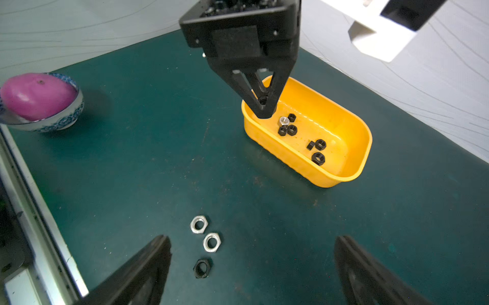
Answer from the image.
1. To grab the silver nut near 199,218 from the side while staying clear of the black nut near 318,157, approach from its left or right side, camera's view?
left
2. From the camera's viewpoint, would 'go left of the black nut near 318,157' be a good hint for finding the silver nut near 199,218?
yes
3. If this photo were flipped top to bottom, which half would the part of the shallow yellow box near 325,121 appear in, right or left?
right
